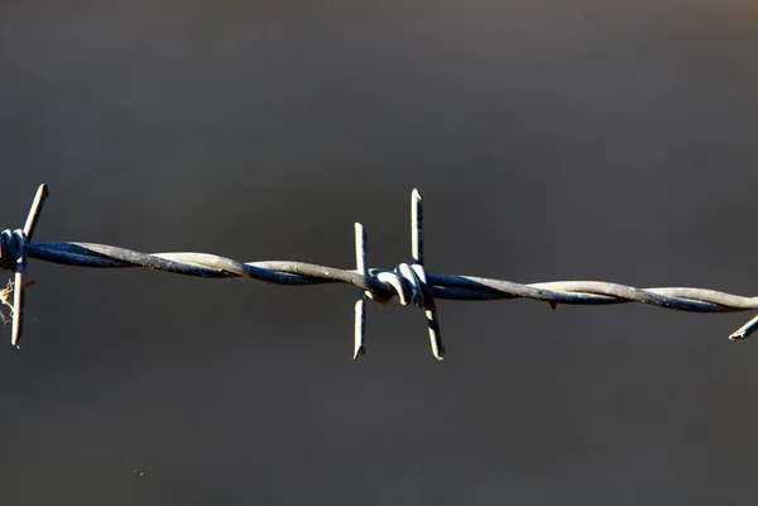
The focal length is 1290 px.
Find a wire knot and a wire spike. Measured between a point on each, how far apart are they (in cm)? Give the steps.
Wire knot: at (398, 283), depth ≈ 33.6 cm
Wire spike: at (360, 294), depth ≈ 34.1 cm
Gap in the image plane ≈ 1.0 cm
Depth gap = 34.1 − 33.6 = 0.5 cm
Total distance = √(gap in the image plane² + depth gap²) = √(1.0² + 0.5²) = 1.1 cm
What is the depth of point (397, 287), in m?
0.34
